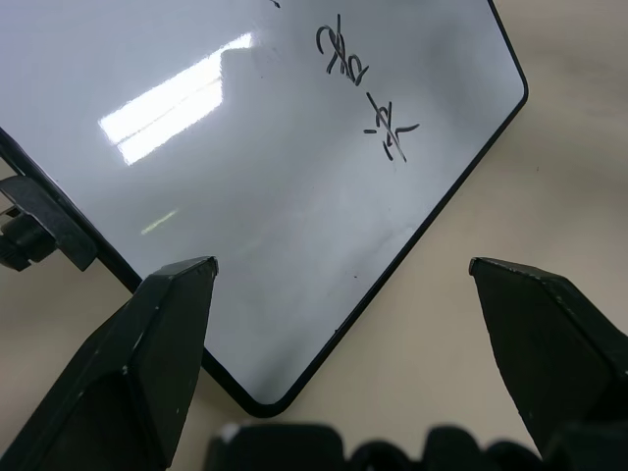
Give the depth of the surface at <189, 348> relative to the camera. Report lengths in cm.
approx. 8.4 centimetres
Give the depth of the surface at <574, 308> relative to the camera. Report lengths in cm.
approx. 6.9 centimetres
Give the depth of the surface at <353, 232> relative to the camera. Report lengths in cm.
approx. 17.6 centimetres
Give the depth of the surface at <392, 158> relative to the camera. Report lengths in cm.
approx. 19.3 centimetres
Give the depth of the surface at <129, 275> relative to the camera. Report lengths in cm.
approx. 12.5 centimetres
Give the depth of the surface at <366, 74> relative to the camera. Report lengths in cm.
approx. 18.7 centimetres
